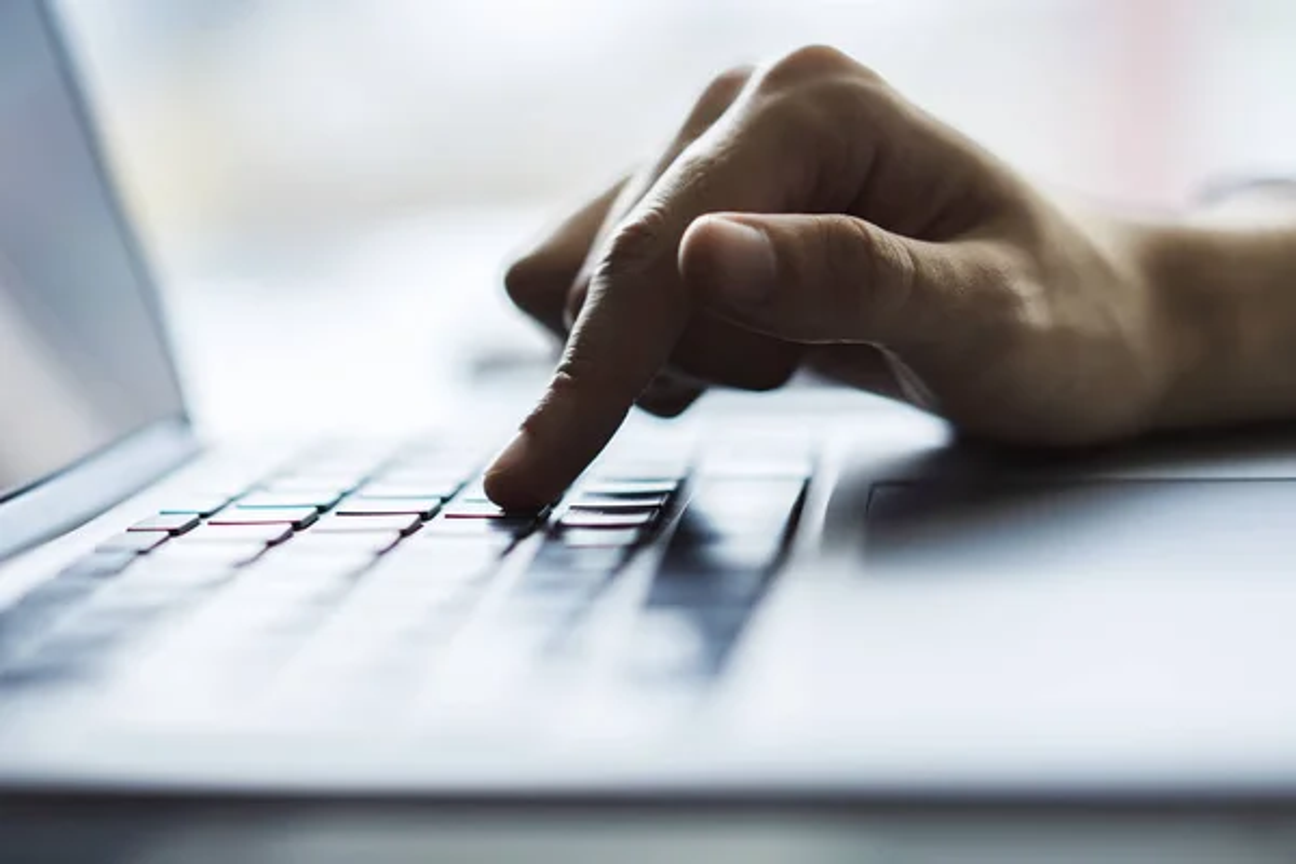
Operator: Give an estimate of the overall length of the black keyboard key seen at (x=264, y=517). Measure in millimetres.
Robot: 17
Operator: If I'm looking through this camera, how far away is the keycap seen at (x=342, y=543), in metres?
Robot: 0.331
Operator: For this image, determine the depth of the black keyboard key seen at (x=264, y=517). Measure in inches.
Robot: 13.7
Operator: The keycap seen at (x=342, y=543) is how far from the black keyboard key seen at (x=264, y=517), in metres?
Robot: 0.023
